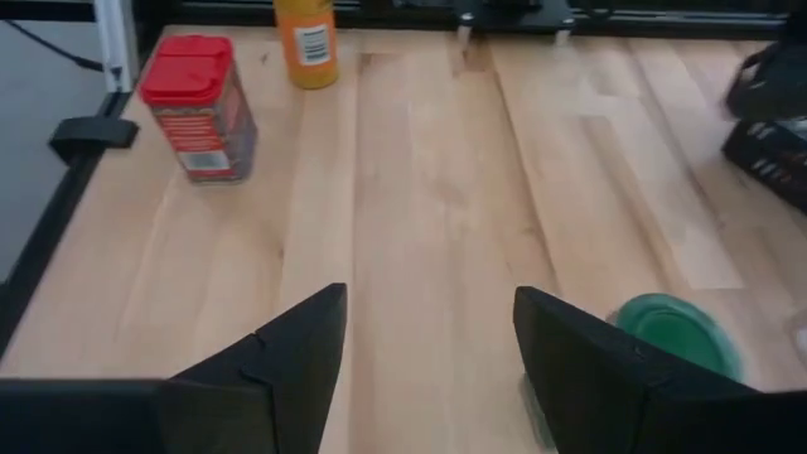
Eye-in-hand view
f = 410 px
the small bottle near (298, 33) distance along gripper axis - 26.7 cm
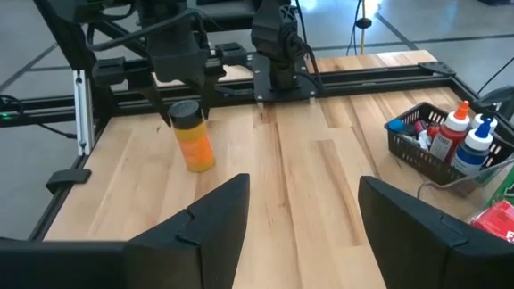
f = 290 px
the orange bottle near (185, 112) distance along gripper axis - 29.4 cm
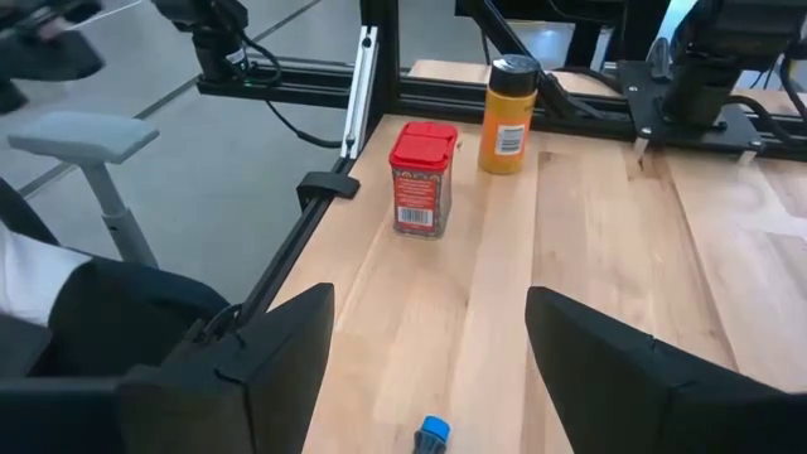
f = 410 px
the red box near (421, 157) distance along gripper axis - 22.4 cm
